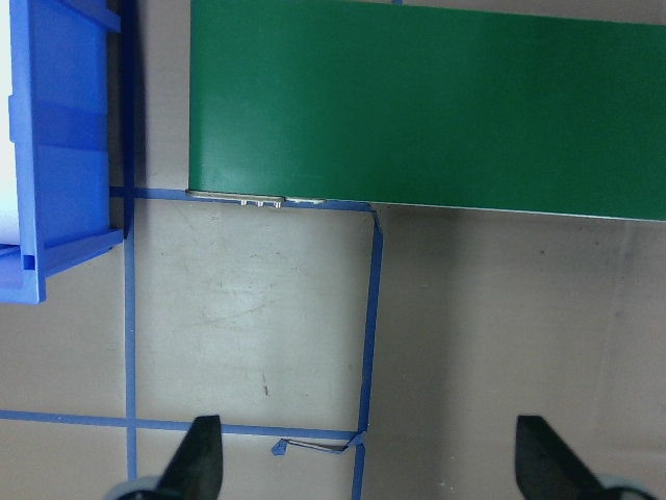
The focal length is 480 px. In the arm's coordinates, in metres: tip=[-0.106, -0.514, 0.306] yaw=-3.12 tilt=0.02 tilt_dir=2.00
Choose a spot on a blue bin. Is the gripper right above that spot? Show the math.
Blue bin: at (58, 35)
Going straight down, the gripper lands at: (348, 269)
Gap right in the image ≈ -0.212 m
Gap up in the image ≈ 0.194 m
Image right, in the arm's axes = (cos(yaw), sin(yaw)) = (cos(-3.12), sin(-3.12)) = (-1.000, -0.022)
Image up, in the arm's axes = (-sin(yaw), cos(yaw)) = (0.022, -1.000)
Move = gap right · image right + gap up · image up = -0.212 · (-1.000, -0.022) + 0.194 · (0.022, -1.000) = (0.216, -0.189) m
Goal = tip + move = (-0.106, -0.514) + (0.216, -0.189) = (0.110, -0.703) m
Distance to move = √(0.216² + (-0.189)²) = 0.287 m
Lined up (within 0.02 m)? 0.287 ≥ 0.02, so no
